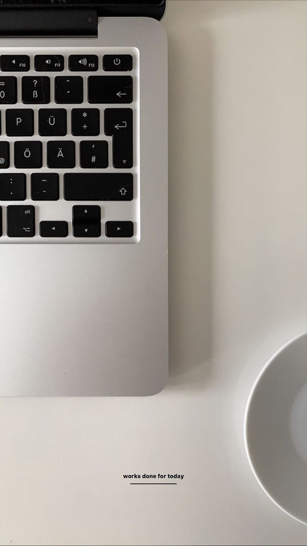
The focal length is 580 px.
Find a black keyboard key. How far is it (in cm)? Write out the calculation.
Position in the image: (98, 187)
Endpoints: (64, 186), (132, 187)
Apparent size = √((132 - 64)² + (187 - 186)²) = 68 px
Actual size ≈ 4.0 cm
Distance from the camera = focal length · actual size / apparent size = 580 · 4.0 / 68 = 34.1 cm
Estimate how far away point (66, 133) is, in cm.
33.8
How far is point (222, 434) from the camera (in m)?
0.36
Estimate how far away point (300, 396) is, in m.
0.35
